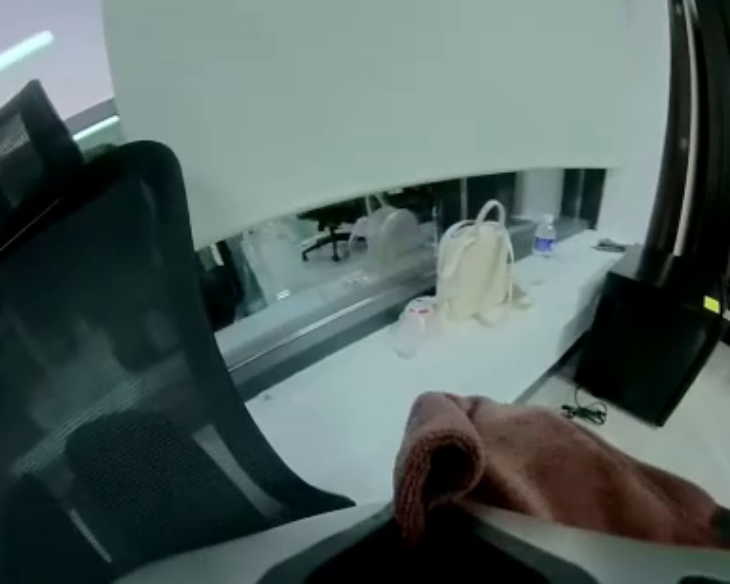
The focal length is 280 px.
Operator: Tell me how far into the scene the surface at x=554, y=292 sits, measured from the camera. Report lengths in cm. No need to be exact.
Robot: 81 cm
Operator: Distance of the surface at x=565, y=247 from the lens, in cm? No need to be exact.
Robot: 112 cm
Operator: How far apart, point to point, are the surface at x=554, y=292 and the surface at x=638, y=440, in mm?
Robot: 604 mm
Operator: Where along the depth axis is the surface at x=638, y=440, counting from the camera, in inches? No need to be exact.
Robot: 24 in
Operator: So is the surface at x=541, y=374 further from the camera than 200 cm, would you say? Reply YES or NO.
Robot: NO
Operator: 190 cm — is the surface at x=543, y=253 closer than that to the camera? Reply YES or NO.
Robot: YES
